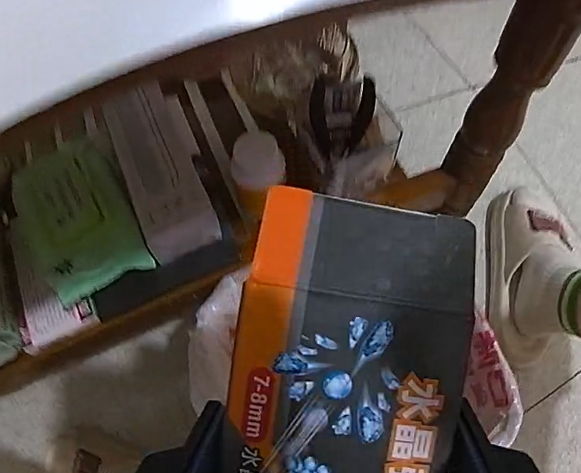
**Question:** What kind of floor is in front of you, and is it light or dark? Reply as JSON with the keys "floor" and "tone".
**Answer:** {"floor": "tile", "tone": "light"}

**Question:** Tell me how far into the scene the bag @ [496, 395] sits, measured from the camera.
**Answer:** About 36.6 cm

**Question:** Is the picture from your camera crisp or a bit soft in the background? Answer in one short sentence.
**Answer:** The background looks a bit soft and blurry.

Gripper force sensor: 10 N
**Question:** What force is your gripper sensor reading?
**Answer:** It reads 10 N.

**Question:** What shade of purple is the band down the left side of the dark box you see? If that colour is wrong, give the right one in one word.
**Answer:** Orange

